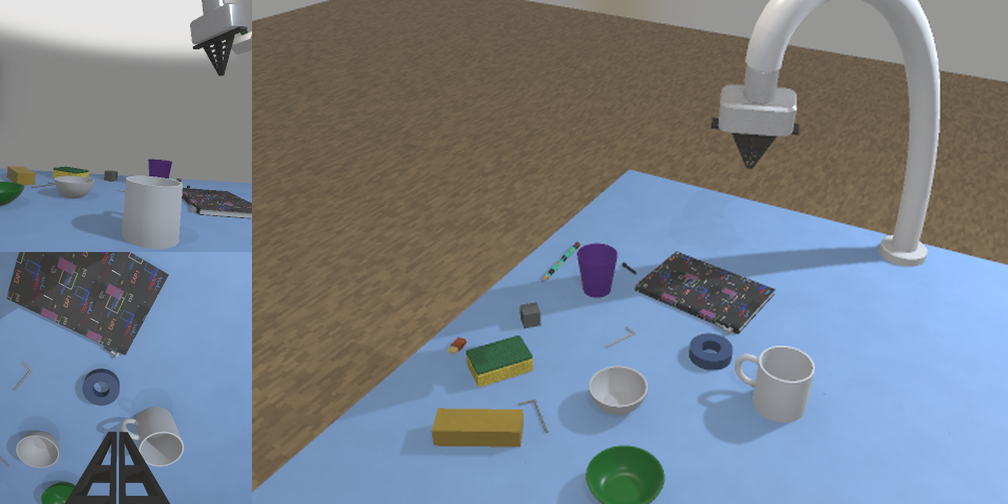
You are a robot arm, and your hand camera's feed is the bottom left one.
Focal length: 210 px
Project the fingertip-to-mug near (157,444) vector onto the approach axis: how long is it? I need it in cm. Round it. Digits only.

20

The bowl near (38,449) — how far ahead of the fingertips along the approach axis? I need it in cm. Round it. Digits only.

21

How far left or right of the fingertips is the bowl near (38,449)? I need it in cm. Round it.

18 to the left

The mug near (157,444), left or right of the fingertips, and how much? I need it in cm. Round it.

8 to the right

